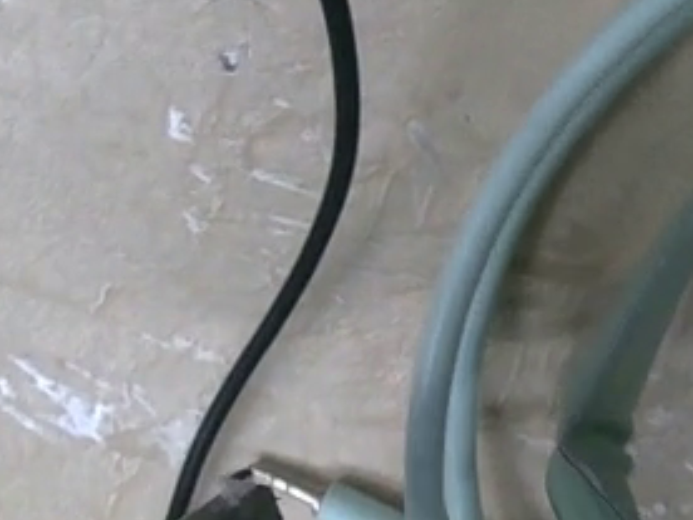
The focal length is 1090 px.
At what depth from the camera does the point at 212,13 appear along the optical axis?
18.4cm

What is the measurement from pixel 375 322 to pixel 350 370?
0.034 feet

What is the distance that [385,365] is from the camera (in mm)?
194

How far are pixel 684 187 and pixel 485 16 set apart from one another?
1.64 inches

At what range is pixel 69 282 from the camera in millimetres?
202

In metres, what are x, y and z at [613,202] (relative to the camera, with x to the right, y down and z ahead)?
(0.044, -0.010, 0.178)

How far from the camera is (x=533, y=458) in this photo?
0.633 feet

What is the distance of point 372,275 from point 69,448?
0.068 m

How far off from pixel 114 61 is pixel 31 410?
0.218ft

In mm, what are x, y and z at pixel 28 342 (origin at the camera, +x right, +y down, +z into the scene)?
(-56, 16, 207)

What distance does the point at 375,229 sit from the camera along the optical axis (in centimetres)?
18.8

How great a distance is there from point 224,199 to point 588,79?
0.210ft

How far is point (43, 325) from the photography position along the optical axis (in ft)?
0.673

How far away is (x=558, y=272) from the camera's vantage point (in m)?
0.183

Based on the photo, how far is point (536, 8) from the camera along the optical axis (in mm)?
173

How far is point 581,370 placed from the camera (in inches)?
7.35

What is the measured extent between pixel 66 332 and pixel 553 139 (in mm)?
93

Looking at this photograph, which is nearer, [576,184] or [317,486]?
[576,184]

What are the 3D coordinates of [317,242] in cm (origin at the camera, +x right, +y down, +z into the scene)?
(-0.4, -0.3, 18.9)
